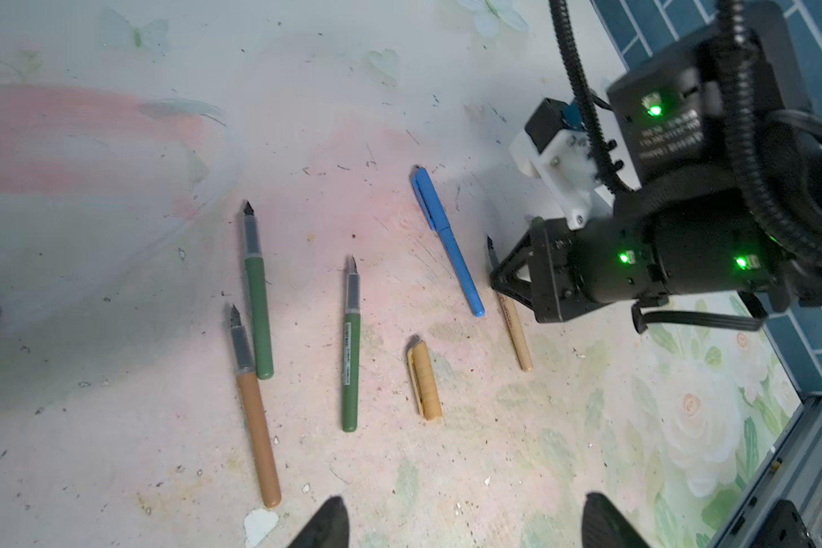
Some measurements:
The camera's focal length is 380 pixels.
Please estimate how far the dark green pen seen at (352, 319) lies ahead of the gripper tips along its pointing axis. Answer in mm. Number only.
178

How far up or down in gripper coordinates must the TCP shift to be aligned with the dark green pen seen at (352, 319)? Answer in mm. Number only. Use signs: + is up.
-60

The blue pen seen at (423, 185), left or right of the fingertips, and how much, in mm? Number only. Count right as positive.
-38

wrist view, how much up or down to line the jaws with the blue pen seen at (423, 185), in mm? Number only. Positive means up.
10

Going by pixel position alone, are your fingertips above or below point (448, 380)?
Below.

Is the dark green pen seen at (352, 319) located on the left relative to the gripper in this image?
Yes.

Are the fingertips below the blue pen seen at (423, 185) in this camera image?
Yes.

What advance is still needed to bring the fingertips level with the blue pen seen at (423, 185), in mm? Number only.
279

